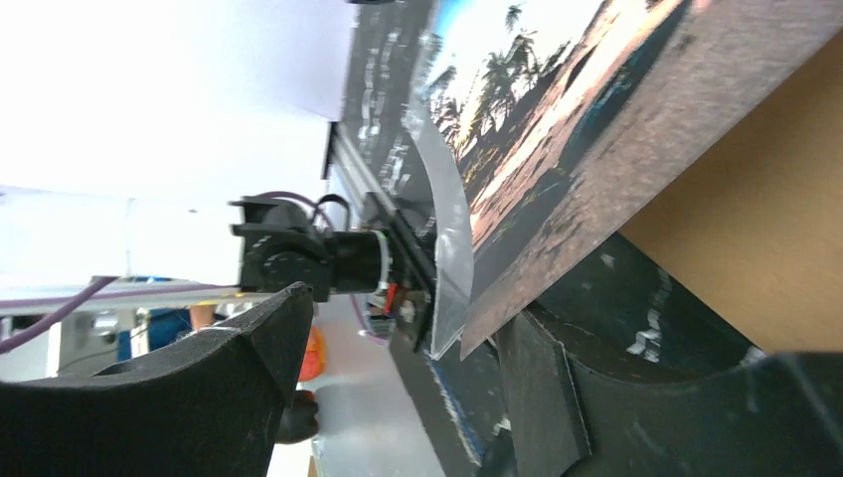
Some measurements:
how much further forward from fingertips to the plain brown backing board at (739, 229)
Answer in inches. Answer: 0.5 inches
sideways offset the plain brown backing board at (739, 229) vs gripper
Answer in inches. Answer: Right 4.6 inches
